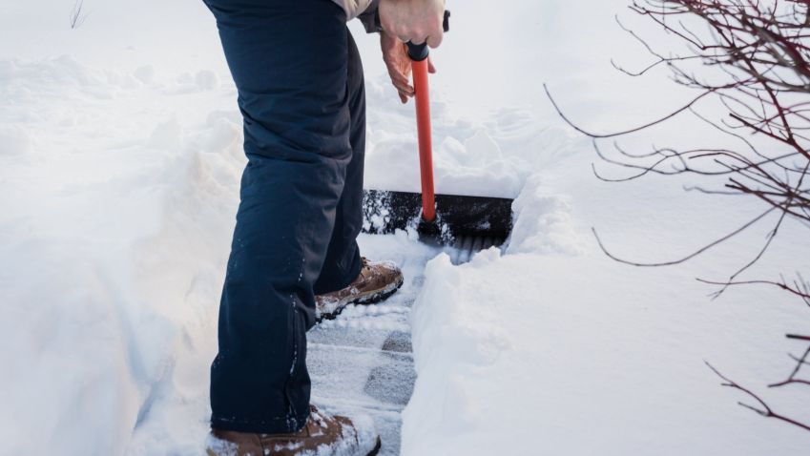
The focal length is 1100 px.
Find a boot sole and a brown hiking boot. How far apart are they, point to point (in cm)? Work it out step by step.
Boot sole: at (366, 300), depth ≈ 310.8 cm
Brown hiking boot: at (362, 289), depth ≈ 308.5 cm
Offset in the image plane ≈ 3.6 cm
Depth offset = 310.8 - 308.5 = 2.3 cm
Straight-line distance = √(offset in the image plane² + depth offset²) = √(3.6² + 2.3²) = 4.3 cm
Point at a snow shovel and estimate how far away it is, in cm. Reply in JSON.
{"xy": [430, 206], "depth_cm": 342.8}
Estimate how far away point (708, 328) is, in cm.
242.4
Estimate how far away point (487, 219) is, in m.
3.497
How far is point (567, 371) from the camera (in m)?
2.326
